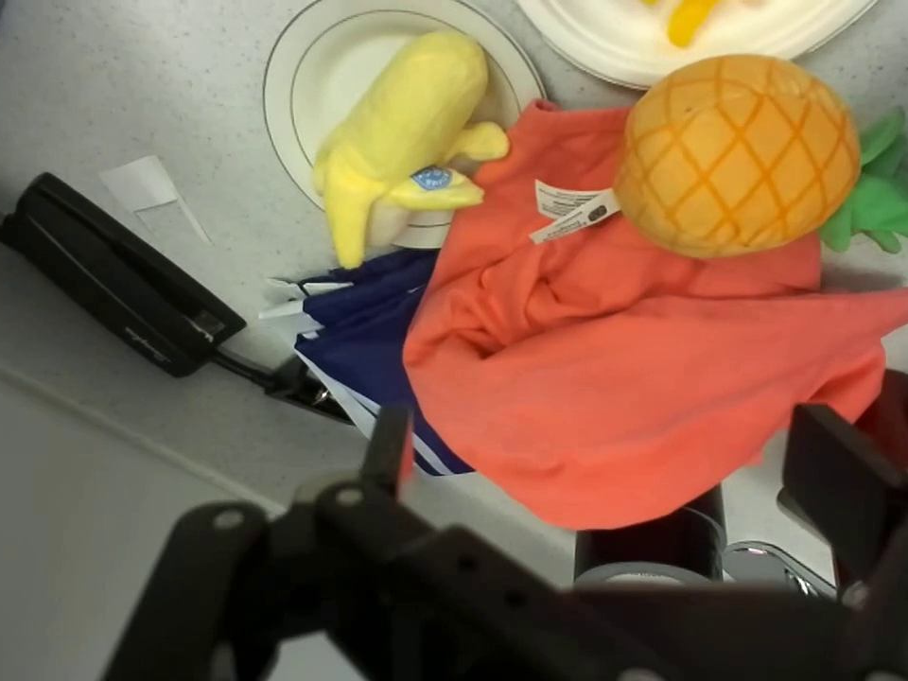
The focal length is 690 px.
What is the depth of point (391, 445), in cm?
13.7
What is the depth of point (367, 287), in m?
0.456
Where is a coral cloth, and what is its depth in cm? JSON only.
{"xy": [636, 416], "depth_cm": 39.1}
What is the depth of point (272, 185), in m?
0.436
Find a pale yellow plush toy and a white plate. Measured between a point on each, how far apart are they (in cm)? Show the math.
Pale yellow plush toy: pixel (410, 123), depth ≈ 32.8 cm
White plate: pixel (609, 46), depth ≈ 32.0 cm
Offset across the image ≈ 9.8 cm
Depth offset = 32.8 - 32.0 = 0.8 cm
Total distance = sqrt(offset across the image^2 + depth offset^2) = sqrt(9.8^2 + 0.8^2) = 9.8 cm
